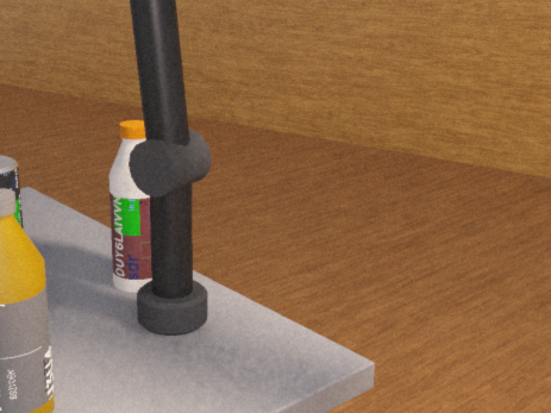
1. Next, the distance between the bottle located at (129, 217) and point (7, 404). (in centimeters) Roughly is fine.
Roughly 28 cm.
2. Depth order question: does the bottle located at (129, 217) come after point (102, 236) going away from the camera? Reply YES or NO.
NO.
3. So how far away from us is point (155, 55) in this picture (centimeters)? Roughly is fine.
Roughly 75 cm.
